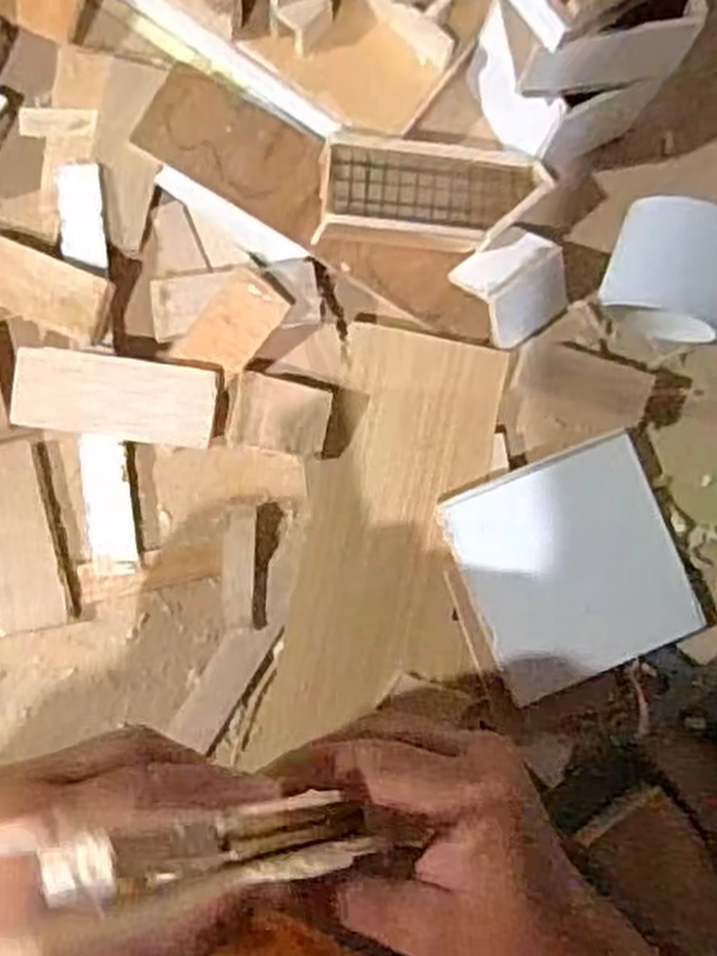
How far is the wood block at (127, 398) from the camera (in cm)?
43.0
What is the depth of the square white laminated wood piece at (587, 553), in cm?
42.8
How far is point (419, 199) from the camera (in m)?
0.421
